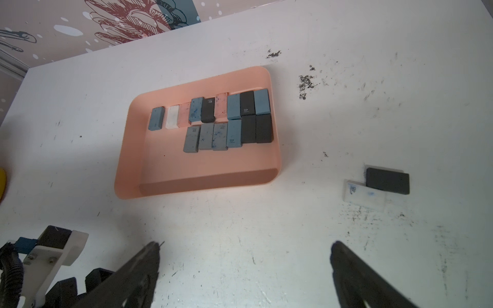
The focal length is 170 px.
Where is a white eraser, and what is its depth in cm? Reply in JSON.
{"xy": [362, 196], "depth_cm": 22.4}
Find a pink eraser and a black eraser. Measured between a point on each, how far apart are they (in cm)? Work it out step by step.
Pink eraser: pixel (183, 123), depth ≈ 32.6 cm
Black eraser: pixel (384, 180), depth ≈ 22.4 cm
Offset across the image ≈ 30.8 cm
Depth offset = 32.6 − 22.4 = 10.2 cm
Straight-line distance = √(offset across the image² + depth offset²) = √(30.8² + 10.2²) = 32.4 cm
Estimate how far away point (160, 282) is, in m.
0.258
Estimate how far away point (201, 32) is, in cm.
41.2
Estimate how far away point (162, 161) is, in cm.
32.2
